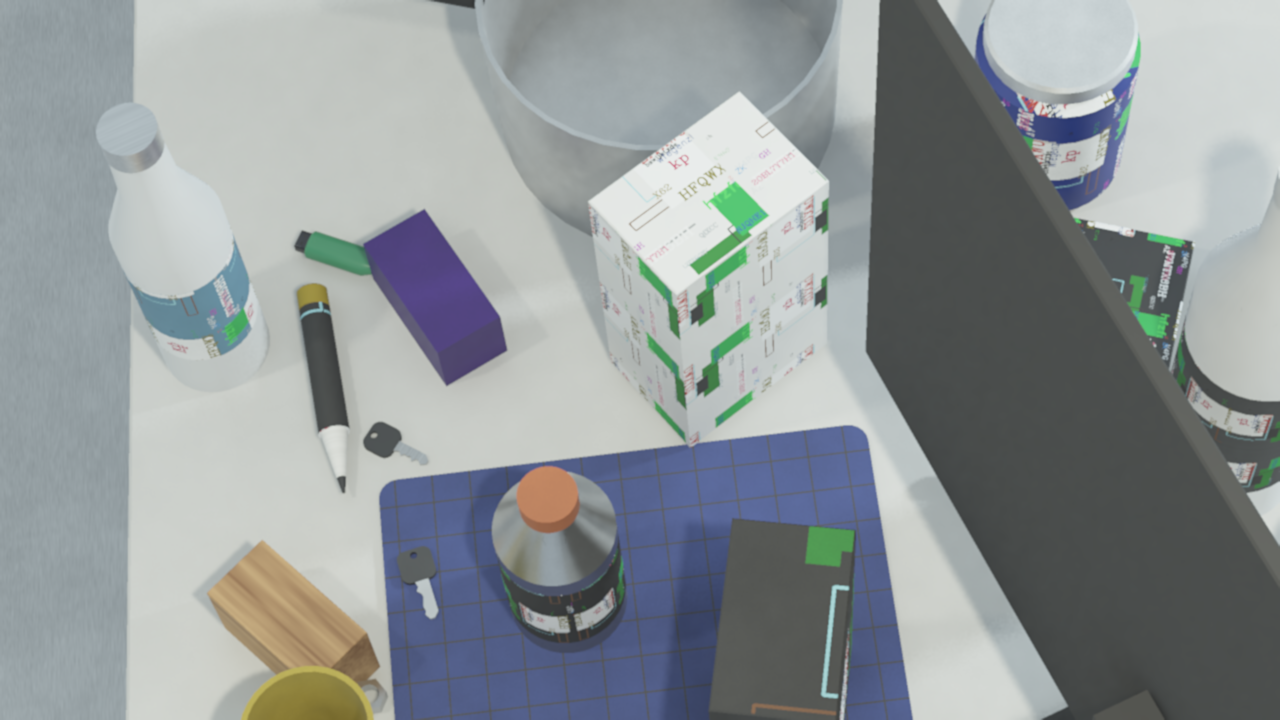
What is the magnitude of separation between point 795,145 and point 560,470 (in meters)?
0.269

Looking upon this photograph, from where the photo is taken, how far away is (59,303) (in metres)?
2.434

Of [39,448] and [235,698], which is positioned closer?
[235,698]

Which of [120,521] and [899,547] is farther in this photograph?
[120,521]

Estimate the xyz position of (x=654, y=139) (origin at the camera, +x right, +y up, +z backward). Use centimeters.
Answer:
(0.8, 12.7, -159.9)

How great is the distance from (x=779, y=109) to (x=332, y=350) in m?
0.282

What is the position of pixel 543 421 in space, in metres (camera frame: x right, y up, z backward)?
(-0.053, -0.034, -1.527)

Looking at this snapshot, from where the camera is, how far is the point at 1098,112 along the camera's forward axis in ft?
4.832

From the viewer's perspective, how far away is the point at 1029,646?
1454 millimetres

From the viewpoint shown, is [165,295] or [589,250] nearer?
[165,295]

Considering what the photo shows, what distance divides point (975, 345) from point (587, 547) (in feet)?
0.908

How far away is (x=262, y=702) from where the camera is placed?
136.6 centimetres

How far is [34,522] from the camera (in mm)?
2341

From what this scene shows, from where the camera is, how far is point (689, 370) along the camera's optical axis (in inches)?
56.39

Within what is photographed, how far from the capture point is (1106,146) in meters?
1.515

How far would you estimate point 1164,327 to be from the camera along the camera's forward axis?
1.502 meters

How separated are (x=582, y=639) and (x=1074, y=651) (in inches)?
12.16

